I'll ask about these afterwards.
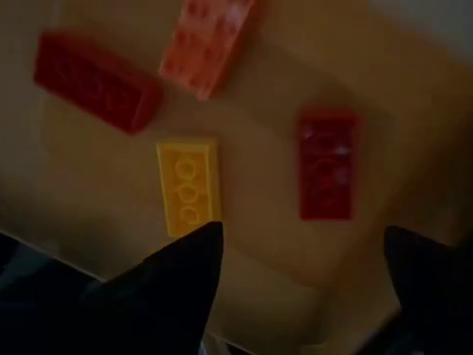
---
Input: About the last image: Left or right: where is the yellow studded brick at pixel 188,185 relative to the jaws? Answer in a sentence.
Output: It's left for the yellow studded brick at pixel 188,185.
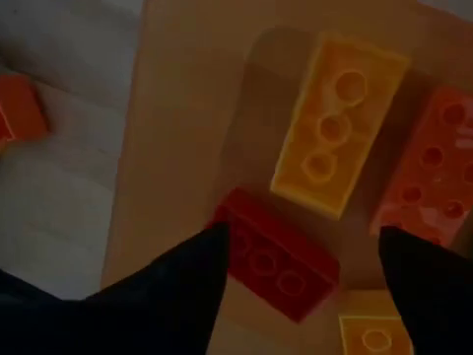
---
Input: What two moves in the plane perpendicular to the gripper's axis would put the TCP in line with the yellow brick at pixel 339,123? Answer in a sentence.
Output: Move the gripper 1.3cm to the right and 3.2cm up.
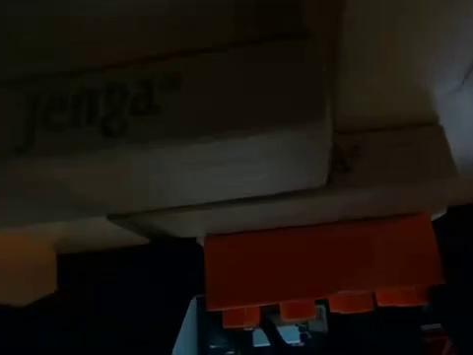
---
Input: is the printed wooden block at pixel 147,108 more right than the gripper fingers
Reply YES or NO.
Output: NO
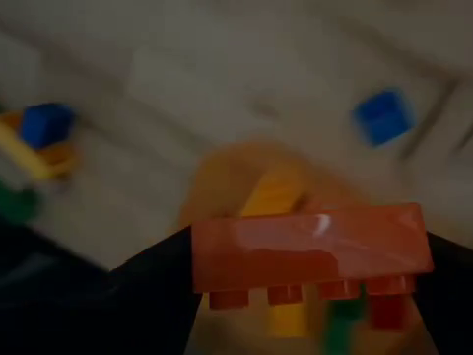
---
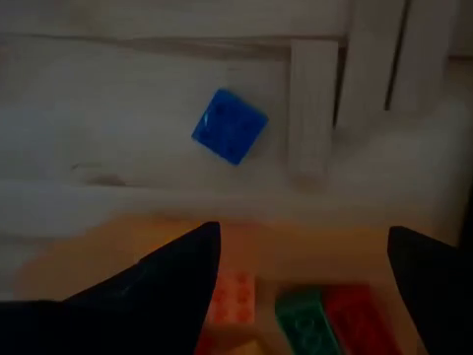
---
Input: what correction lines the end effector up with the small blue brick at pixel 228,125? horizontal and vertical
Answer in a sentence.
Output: The offset is 3.8cm to the left and 2.1cm up.
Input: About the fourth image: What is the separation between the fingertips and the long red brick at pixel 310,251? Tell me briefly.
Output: Looks like 2.5cm.
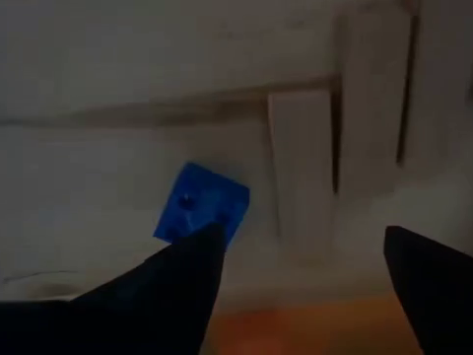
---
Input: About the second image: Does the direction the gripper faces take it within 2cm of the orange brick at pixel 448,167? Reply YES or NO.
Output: NO
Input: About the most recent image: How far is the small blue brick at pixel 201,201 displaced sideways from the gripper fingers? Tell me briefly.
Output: About 4.3cm to the left, I think.
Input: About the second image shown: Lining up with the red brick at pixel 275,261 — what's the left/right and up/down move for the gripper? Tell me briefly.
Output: Roughly 1.2cm to the left and 2.9cm down.
